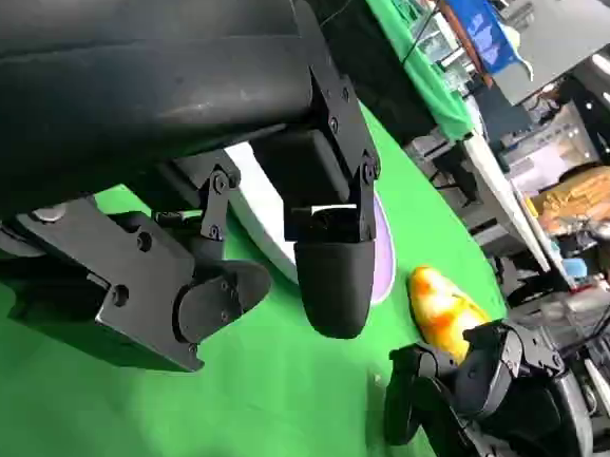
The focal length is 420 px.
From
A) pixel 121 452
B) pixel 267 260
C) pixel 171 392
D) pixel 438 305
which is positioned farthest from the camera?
pixel 438 305

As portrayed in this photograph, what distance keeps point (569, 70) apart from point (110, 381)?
146.6 cm

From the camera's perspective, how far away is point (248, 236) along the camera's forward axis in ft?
0.83

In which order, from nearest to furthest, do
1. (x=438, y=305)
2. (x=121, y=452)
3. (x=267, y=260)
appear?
(x=121, y=452)
(x=267, y=260)
(x=438, y=305)

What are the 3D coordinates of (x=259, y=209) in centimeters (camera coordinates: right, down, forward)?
(-2.9, -1.2, 26.8)

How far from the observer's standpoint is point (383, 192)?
502mm

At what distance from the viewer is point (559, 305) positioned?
2.48 metres

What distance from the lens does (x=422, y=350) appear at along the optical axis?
9.75 inches

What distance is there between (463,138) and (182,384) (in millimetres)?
1036

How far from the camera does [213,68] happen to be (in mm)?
69

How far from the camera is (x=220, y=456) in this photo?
17.0 centimetres

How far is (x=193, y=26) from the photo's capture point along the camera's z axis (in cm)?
6.8

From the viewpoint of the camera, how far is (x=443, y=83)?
97.3 centimetres

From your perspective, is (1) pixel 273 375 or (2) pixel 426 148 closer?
(1) pixel 273 375

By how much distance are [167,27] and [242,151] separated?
0.735 ft

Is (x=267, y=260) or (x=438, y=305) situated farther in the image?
(x=438, y=305)

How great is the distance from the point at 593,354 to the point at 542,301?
415 millimetres

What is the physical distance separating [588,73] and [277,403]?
20.290 feet

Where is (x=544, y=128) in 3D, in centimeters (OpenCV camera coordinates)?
(282.5, -119.1, 477.5)

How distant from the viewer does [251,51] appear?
0.08 m

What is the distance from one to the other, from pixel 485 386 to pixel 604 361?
293.2 centimetres

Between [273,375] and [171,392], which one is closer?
[171,392]

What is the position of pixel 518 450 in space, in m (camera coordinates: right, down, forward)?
(0.116, 0.121, 0.220)
